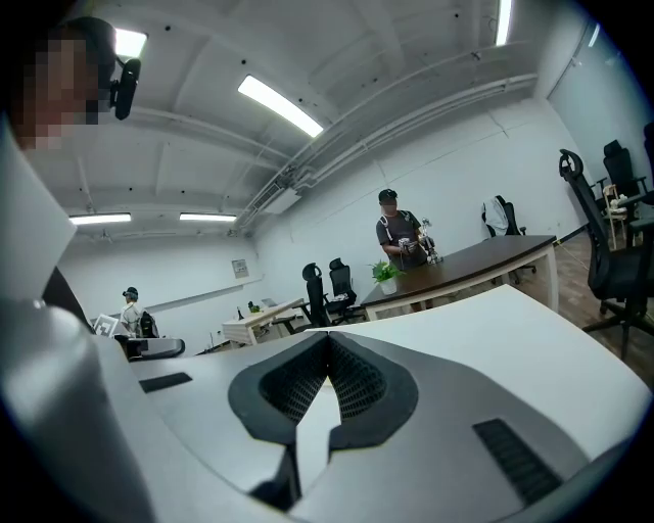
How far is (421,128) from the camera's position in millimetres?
2071

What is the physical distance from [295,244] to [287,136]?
248.6 centimetres

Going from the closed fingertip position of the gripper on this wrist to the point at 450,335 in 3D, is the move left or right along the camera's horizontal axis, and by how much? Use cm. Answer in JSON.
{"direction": "right", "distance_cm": 32.2}

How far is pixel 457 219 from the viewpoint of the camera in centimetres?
202.8

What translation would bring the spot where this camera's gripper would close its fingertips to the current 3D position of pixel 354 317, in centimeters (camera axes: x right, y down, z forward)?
(46.5, 102.8, 247.9)

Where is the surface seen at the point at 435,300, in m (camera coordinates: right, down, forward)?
(1.660, 0.697, 2.052)

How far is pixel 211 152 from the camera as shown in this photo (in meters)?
2.01

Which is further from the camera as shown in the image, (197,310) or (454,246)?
(197,310)

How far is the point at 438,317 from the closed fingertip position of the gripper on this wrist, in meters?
0.51

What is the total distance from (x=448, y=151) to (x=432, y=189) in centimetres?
75.1

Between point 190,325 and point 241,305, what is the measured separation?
151.3 cm

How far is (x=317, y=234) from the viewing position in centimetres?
357.0

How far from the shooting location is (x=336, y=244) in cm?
331.7

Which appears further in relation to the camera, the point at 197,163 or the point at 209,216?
the point at 209,216

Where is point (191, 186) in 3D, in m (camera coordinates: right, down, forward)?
(-2.832, -1.440, 2.434)

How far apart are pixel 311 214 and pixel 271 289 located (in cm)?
277.7

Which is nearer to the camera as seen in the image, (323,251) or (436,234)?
(436,234)

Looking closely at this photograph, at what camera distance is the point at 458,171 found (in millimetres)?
1891

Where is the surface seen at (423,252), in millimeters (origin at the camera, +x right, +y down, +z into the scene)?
(1000, -30, 1468)

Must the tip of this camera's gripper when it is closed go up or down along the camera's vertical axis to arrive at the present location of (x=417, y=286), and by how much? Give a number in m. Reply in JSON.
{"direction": "down", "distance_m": 0.128}

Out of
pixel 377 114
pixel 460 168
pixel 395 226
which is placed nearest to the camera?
pixel 395 226

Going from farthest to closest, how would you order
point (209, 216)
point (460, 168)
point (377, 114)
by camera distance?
point (209, 216) → point (377, 114) → point (460, 168)

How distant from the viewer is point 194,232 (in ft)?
11.51

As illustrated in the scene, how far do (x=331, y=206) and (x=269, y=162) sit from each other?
1583 millimetres

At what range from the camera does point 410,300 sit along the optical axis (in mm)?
797

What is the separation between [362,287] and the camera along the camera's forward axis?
10.192ft

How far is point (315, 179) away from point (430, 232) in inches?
93.14
